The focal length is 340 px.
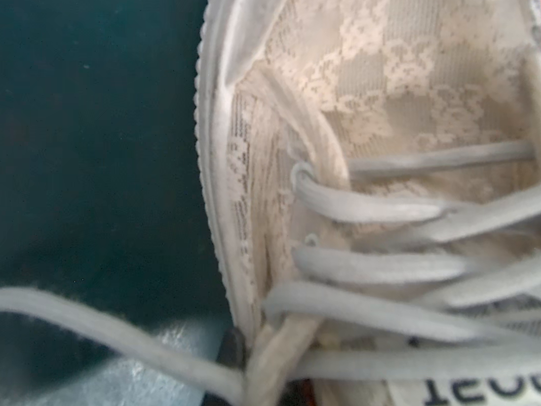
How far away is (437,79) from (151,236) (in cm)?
10.2

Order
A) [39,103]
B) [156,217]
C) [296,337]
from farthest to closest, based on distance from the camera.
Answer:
[156,217], [39,103], [296,337]

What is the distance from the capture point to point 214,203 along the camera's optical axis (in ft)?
0.30

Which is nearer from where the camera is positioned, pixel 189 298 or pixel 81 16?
pixel 81 16

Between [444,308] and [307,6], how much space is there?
0.07 metres

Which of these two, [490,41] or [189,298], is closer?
[490,41]

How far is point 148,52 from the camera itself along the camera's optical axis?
10.7cm

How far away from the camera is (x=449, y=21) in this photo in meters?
0.09

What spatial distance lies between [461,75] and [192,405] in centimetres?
13.7

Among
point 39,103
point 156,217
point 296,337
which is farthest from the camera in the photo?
point 156,217

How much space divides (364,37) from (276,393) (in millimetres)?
86

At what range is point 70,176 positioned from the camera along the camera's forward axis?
0.335 feet

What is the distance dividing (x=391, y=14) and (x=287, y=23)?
0.03 meters

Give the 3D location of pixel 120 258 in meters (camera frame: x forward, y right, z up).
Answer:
(0.112, -0.049, -0.017)

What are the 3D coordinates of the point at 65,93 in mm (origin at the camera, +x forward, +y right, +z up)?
(98, -63, 31)

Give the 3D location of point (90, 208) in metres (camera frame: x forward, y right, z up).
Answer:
(0.106, -0.057, -0.001)

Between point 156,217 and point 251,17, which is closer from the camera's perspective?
point 251,17

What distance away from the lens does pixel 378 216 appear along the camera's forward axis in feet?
0.27

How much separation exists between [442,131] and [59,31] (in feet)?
0.38

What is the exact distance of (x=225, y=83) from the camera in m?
0.08

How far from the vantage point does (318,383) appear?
0.240 feet

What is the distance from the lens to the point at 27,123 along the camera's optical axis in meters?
0.10

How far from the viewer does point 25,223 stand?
0.10 meters
